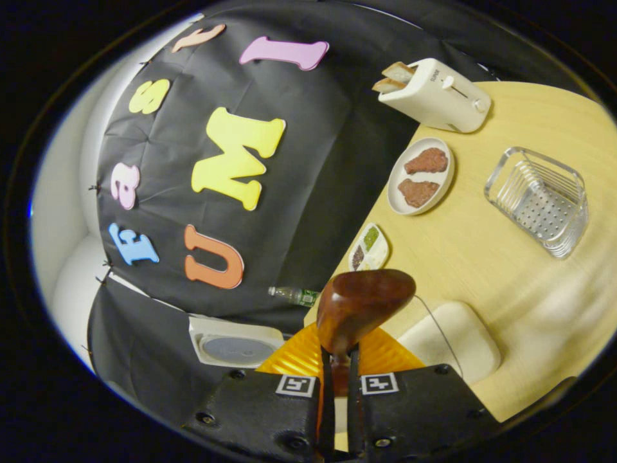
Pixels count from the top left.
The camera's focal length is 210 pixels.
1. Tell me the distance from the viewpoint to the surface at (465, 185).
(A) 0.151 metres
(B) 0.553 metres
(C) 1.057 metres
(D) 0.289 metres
D
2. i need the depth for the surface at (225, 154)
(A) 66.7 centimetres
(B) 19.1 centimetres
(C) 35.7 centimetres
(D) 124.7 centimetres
A
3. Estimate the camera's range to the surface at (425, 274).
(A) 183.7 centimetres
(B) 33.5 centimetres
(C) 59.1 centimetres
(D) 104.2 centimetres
B
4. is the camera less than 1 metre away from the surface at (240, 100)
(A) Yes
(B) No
A
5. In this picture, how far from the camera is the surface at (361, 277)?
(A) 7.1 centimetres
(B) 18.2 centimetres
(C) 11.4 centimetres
A
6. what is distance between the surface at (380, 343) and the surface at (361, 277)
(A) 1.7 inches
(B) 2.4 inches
B
